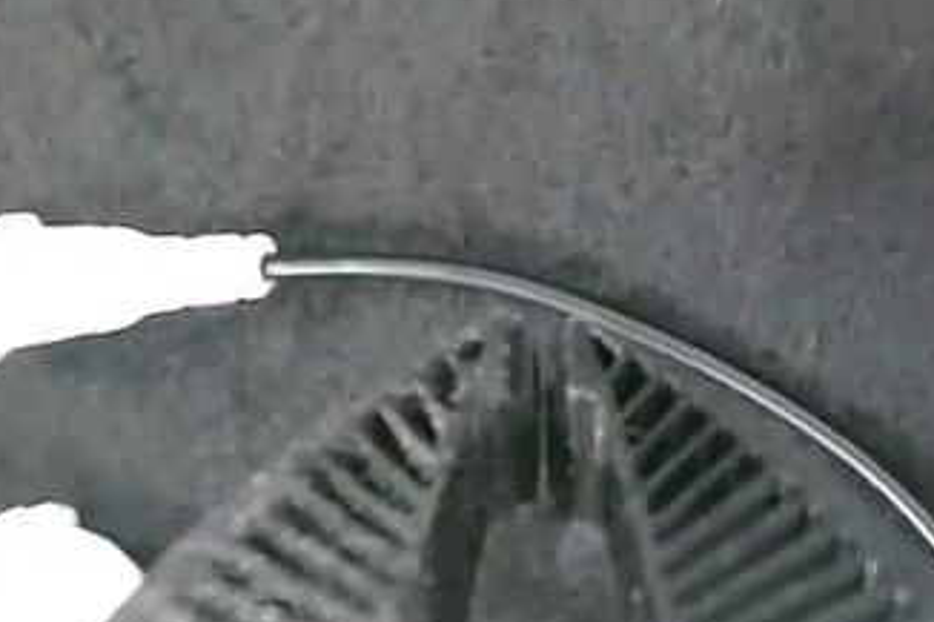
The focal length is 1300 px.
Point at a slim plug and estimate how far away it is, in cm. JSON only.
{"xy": [50, 290], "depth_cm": 17.0}
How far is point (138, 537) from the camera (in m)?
0.178
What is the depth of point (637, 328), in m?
0.164
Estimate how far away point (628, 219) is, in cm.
16.5
